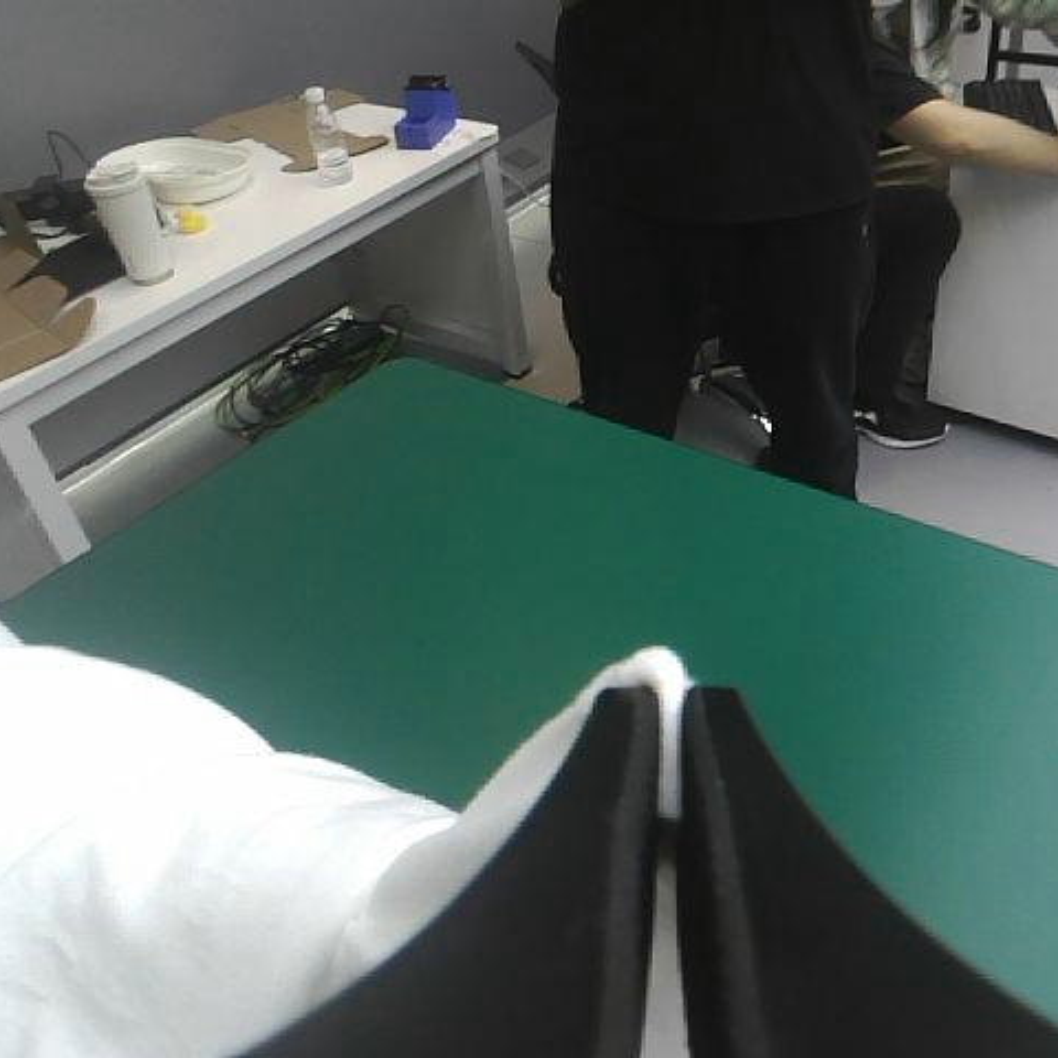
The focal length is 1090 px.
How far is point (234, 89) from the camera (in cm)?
256.2
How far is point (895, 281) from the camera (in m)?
2.131
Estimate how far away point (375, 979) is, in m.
0.067
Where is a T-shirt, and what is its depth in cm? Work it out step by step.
Location: (719, 111)
Edge pixels: (560, 111), (871, 111)
Size in the image = 871 − 560 = 311 px
True size ≈ 38.0 cm
Depth = focal length × true size / size in the image = 1090 × 38.0 / 311 = 133.2 cm
